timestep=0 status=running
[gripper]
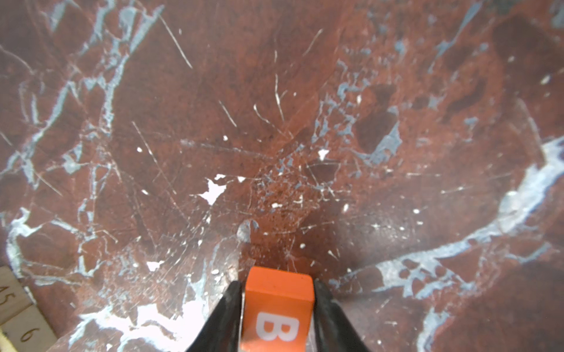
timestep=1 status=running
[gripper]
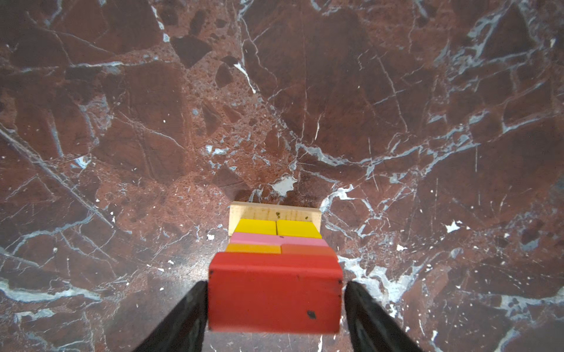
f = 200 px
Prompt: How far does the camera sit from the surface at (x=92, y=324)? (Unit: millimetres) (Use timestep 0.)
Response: 113 mm.

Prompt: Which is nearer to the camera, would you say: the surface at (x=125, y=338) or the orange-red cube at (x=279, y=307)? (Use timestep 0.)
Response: The orange-red cube at (x=279, y=307).

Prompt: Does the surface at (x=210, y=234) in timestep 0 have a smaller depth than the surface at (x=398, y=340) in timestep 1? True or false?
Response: False.

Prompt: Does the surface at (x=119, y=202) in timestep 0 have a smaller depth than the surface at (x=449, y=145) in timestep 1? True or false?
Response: True.

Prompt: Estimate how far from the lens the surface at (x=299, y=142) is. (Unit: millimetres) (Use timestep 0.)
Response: 85 mm.

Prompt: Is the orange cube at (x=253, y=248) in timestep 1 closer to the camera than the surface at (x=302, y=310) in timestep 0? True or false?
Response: False.

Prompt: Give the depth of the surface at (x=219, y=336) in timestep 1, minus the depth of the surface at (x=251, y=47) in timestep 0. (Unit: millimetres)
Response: 108 mm.

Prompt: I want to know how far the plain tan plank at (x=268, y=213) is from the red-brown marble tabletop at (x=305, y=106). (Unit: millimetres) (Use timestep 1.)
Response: 90 mm.

